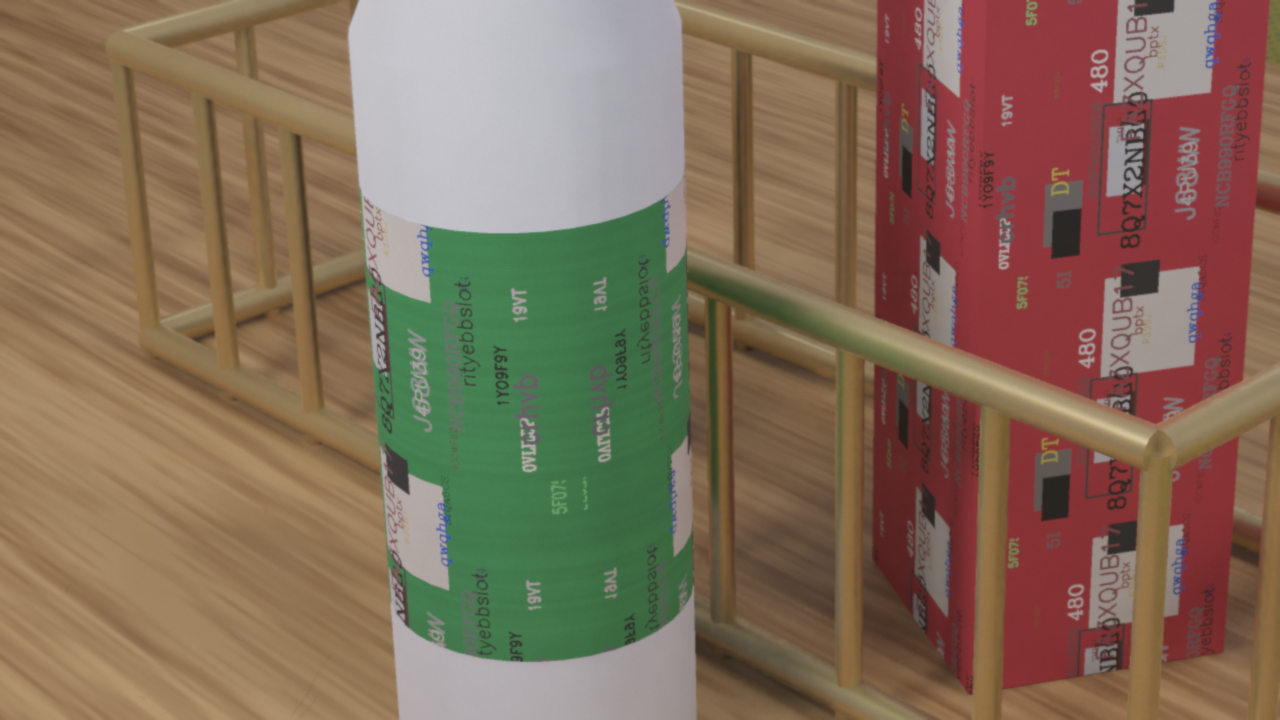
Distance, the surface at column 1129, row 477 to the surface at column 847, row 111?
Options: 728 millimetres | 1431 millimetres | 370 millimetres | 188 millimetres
188 millimetres
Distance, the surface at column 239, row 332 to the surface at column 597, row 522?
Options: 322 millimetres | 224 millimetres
322 millimetres
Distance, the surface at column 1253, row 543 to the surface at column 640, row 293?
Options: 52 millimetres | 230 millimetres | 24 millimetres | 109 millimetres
230 millimetres
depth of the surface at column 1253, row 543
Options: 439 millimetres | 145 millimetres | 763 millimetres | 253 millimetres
763 millimetres
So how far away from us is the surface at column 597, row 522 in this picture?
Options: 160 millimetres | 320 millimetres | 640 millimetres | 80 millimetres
640 millimetres
